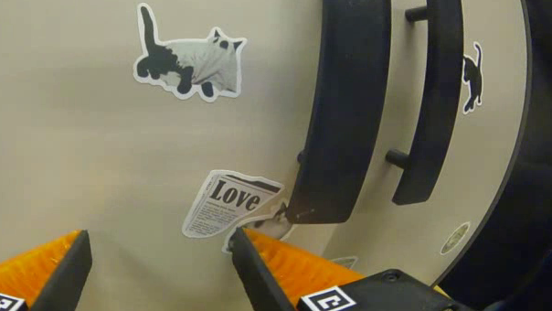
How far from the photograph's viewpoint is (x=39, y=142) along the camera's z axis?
0.113 m

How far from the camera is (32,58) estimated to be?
9.7cm

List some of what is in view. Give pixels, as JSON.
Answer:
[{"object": "newspaper-print sticker", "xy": [228, 203]}, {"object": "cat sticker", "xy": [190, 64]}]

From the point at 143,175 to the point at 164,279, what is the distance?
88 mm

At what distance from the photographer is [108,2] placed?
98 mm

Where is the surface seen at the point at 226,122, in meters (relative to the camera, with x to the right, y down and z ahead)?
(-0.023, -0.018, 0.135)

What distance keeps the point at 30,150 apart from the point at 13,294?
92 mm

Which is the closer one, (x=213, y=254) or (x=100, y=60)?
(x=100, y=60)

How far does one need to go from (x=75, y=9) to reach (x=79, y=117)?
0.062 metres

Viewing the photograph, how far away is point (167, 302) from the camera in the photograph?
17.6 cm

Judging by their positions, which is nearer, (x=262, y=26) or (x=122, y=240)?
(x=262, y=26)

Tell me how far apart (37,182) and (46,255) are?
5.3cm

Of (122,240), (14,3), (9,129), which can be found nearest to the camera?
(14,3)

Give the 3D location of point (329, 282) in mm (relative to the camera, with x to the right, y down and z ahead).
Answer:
(28, 60, 113)

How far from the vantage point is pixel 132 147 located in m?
0.127

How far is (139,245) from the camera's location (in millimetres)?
151

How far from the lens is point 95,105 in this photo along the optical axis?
0.377 feet

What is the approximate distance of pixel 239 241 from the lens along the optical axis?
0.153m
